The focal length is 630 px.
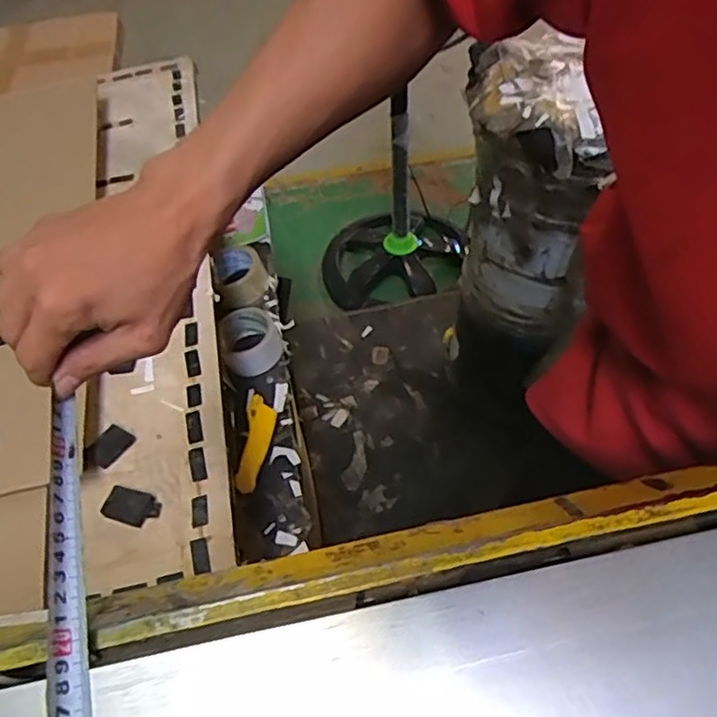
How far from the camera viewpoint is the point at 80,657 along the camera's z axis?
30.0 centimetres

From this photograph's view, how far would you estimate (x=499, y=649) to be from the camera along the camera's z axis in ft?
0.980

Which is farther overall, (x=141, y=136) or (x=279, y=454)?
(x=141, y=136)

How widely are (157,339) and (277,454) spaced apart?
0.561m

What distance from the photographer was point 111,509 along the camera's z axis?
63.9cm

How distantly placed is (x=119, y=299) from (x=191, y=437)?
390 mm

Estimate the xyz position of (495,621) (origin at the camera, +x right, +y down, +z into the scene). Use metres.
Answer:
(0.066, 0.126, 0.304)

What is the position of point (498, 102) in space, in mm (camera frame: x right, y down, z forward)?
(207, -379, 938)

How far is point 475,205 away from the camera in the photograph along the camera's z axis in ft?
3.624

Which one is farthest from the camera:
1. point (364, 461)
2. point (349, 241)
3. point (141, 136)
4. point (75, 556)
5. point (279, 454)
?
point (349, 241)

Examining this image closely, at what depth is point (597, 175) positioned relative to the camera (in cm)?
87.2

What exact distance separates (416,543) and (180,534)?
351 mm

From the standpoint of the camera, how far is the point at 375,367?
1.637 metres

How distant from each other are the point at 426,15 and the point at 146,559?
1.717 feet

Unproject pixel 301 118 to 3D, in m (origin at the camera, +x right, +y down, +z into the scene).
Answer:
(-0.032, -0.137, 0.360)

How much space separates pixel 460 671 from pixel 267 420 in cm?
63.9

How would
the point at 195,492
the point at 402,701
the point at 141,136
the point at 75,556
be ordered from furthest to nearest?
the point at 141,136 > the point at 195,492 > the point at 75,556 > the point at 402,701

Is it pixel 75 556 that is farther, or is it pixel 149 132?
pixel 149 132

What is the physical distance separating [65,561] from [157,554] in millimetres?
311

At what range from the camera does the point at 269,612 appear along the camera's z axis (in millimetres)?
321

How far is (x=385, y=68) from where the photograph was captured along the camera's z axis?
1.236 feet

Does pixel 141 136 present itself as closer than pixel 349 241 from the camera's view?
Yes

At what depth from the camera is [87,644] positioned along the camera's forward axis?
0.306m
